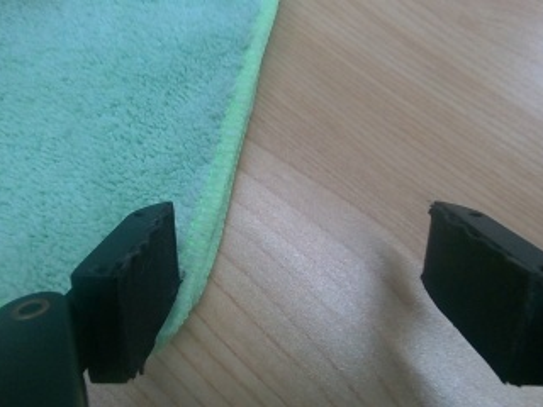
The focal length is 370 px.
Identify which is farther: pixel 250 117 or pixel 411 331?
pixel 250 117

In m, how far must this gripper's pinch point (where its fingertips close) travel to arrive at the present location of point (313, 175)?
0.03

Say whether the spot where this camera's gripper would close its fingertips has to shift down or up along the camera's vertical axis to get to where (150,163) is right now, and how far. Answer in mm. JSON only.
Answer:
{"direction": "up", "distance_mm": 19}

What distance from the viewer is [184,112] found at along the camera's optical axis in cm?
13.8

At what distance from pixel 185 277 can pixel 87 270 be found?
40mm

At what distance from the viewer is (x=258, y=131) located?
0.14 m

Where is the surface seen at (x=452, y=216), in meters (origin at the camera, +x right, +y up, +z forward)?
(0.041, -0.003, 0.085)

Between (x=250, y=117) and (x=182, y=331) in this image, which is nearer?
(x=182, y=331)

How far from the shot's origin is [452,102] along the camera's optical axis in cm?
14.3

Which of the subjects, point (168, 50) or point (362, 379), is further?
point (168, 50)

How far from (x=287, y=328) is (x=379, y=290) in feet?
0.10

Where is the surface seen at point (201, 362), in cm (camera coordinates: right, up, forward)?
(-2.1, -4.7, 10.8)

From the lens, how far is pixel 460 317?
81 millimetres

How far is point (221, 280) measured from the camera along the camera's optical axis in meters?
0.12

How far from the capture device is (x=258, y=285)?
4.58 inches

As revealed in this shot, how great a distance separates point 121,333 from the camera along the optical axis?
64 mm

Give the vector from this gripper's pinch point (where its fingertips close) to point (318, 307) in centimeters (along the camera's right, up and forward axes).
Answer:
(0.6, -2.6, 0.1)

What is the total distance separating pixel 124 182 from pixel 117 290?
0.06 meters

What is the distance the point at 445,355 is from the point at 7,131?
0.17 meters

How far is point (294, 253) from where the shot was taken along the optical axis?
0.394 feet

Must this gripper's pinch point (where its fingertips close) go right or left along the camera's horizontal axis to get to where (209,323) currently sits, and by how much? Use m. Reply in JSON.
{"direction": "left", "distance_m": 0.027}

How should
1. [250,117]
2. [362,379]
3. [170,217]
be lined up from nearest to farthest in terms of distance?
[170,217] → [362,379] → [250,117]

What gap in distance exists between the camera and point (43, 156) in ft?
0.43

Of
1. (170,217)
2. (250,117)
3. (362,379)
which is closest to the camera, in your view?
(170,217)

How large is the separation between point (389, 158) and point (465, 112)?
0.04 meters

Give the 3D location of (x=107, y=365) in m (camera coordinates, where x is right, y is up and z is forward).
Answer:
(-0.029, -0.029, 0.065)

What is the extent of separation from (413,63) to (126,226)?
0.13 metres
